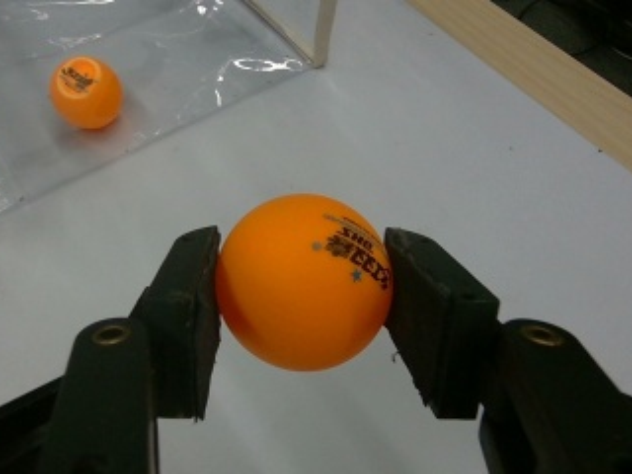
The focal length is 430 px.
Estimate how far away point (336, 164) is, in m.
0.26
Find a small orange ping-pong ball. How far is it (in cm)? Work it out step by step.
Location: (83, 83)
Opposite edges: (63, 116), (109, 70)
Apparent span = sqrt((109 - 63)^2 + (116 - 70)^2) = 65 px
Physical span: about 3.7 cm
Distance = focal length * physical span / apparent span = 430 * 3.7 / 65 = 24.5 cm
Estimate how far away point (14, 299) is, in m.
0.21
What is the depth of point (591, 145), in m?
0.28
